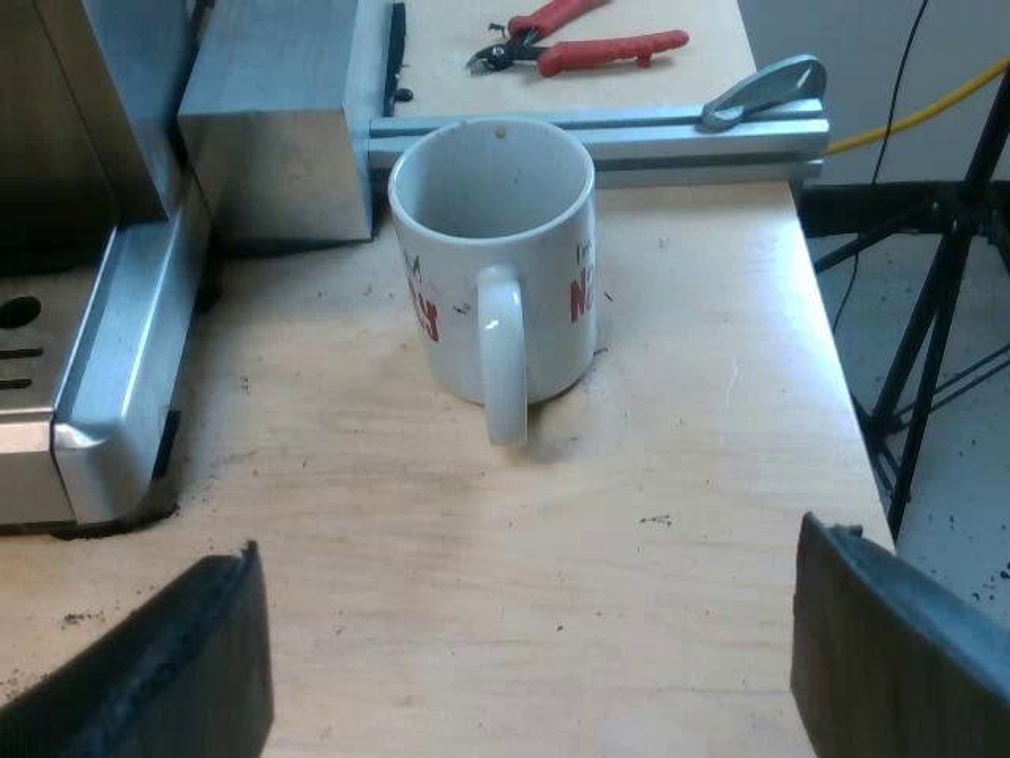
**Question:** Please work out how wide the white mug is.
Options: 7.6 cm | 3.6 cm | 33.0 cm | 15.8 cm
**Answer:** 7.6 cm

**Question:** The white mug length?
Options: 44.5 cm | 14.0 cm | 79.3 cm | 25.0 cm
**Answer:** 14.0 cm

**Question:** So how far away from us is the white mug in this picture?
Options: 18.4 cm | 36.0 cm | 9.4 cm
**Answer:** 36.0 cm

